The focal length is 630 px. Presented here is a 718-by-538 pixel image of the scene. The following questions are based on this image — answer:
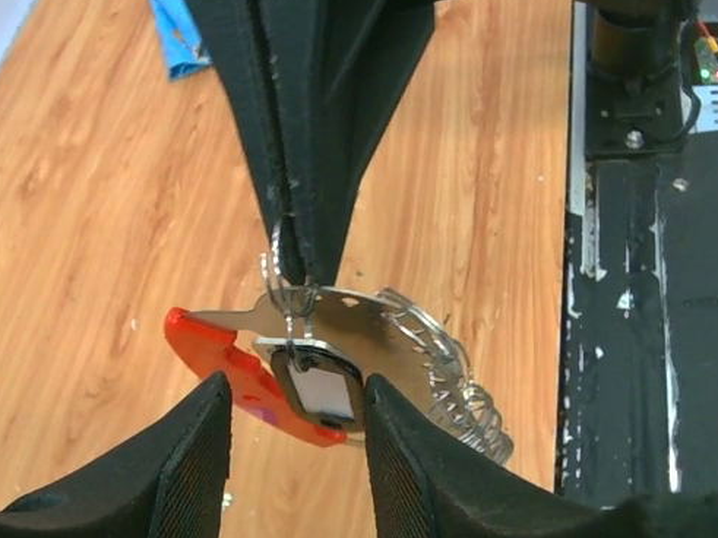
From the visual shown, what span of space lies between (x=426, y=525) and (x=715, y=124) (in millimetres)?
543

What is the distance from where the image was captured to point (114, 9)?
2.685 feet

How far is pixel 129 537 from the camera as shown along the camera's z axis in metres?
0.061

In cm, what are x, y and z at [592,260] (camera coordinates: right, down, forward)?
(17.2, -0.5, 48.8)

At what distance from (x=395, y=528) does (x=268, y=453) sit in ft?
1.261

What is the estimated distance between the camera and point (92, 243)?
607mm

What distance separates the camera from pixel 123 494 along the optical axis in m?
0.071

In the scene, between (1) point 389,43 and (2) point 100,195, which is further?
(2) point 100,195

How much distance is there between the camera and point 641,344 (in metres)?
0.445

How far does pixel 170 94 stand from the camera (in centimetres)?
70.0

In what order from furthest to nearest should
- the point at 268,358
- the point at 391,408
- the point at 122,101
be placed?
the point at 122,101
the point at 268,358
the point at 391,408

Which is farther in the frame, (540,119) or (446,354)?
(540,119)

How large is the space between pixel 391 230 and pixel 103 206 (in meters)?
0.306

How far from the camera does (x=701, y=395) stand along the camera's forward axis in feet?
1.375

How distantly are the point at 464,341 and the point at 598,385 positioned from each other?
9.4 centimetres

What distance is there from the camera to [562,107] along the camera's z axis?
1.858 feet

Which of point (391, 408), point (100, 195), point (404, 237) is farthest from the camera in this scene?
point (100, 195)

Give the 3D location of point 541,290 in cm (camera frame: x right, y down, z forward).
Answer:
(13.4, 1.6, 48.3)

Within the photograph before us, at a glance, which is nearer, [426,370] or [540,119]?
[426,370]

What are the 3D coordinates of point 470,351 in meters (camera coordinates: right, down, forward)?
(0.080, 0.061, 0.469)

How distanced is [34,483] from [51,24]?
2.101 ft

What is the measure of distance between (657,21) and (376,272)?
0.278 metres

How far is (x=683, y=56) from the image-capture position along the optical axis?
0.562m
